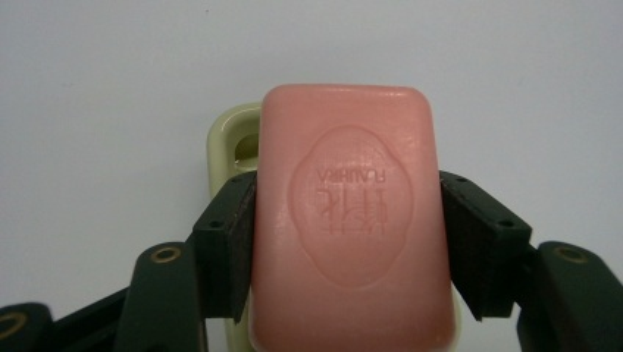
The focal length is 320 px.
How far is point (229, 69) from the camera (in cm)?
19.7
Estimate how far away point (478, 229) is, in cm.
7.3
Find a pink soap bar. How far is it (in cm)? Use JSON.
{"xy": [351, 277], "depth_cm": 7.6}
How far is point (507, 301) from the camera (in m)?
0.072
